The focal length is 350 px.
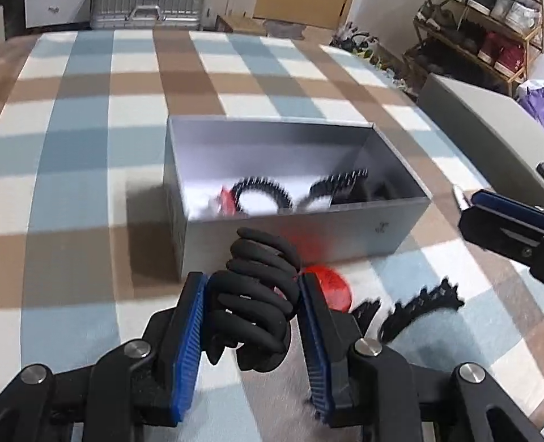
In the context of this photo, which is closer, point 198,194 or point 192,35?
point 198,194

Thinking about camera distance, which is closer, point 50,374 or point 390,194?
point 50,374

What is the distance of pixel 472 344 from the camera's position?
0.784ft

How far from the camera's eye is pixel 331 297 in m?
0.234

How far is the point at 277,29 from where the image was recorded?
77.58 inches

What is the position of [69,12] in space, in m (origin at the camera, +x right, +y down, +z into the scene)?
(-0.936, -0.961, 1.205)

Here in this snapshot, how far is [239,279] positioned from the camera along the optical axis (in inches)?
4.20

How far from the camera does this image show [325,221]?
21.4 cm

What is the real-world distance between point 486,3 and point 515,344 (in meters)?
1.509

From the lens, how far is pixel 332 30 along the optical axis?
2302mm

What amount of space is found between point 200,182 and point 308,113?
7.64 inches

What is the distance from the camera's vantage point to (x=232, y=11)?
1492 mm

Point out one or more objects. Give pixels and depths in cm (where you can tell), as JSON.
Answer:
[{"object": "red badge", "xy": [328, 283]}, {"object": "grey open box", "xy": [365, 233], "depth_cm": 24.2}, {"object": "black toothed clip", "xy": [421, 303], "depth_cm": 24.7}, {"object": "black coiled hair tie", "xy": [254, 297]}, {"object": "checked cloth", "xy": [53, 162], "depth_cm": 25.5}]

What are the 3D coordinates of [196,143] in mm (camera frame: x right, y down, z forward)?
(-56, -58, 253)

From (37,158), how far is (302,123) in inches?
9.13

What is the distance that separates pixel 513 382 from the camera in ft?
0.720

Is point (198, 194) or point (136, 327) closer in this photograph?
point (136, 327)

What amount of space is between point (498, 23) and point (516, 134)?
1.049 metres
